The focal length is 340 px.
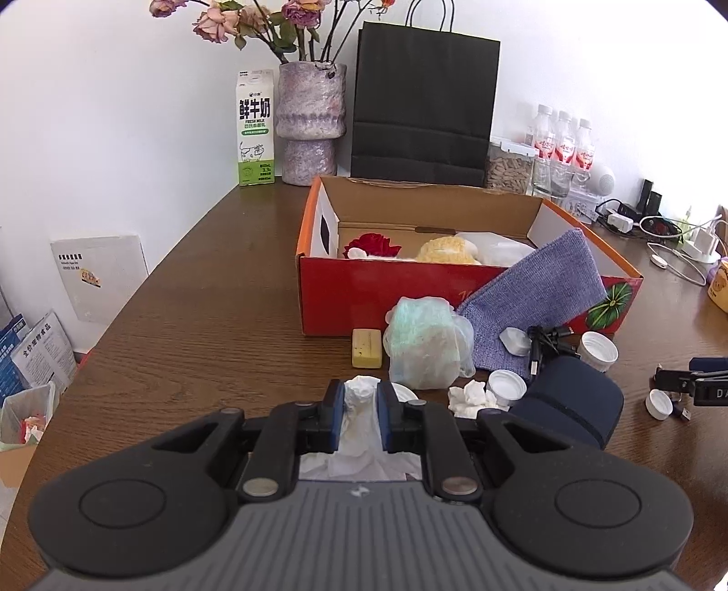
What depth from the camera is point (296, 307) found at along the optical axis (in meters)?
0.300

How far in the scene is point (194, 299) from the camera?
0.301 metres

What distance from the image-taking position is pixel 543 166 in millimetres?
559

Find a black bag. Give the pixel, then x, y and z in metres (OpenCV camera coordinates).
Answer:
(423, 105), at (0.112, -0.354, 0.524)

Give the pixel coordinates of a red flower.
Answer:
[371,246]

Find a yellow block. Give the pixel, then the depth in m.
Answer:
(366, 348), 0.244 m

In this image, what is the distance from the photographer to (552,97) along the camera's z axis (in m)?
0.572

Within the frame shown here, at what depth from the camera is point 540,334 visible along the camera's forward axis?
23.9cm

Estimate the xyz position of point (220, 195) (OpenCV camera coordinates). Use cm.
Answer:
(-32.9, -25.4, 72.0)

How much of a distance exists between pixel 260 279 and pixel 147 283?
0.132 meters

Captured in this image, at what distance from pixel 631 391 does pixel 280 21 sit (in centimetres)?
70.4

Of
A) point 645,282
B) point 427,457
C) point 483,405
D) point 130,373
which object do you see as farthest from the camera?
point 645,282

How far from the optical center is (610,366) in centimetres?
25.1

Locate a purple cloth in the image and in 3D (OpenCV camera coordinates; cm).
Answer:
(542, 296), at (14.1, -0.6, 23.8)

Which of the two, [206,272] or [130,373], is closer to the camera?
[130,373]

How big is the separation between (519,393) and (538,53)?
738 millimetres

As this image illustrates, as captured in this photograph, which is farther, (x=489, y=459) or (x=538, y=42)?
(x=538, y=42)

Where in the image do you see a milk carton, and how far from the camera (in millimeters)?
(255,130), 556 millimeters

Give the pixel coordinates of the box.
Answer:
(410, 291)

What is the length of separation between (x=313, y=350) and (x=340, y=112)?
0.480m

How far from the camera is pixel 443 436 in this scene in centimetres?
8.0

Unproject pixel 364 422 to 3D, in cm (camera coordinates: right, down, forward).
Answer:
(0.2, 4.8, 13.2)

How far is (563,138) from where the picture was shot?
0.596 meters
